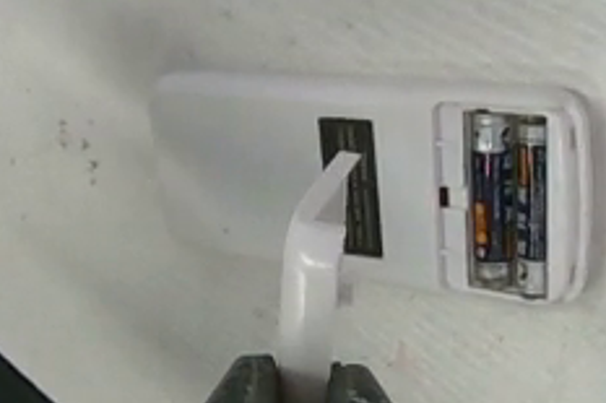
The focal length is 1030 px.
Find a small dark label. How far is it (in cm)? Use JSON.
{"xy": [339, 133], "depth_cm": 26.3}
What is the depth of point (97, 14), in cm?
32.8
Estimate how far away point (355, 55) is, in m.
0.27
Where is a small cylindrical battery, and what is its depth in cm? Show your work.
Position in the image: (529, 133)
Edge pixels: (531, 120), (531, 295)
Apparent span = 295 - 120 = 175 px
Physical span: about 4.2 cm
Depth = focal length * physical span / apparent span = 1030 * 4.2 / 175 = 24.7 cm
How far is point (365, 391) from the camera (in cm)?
13.0
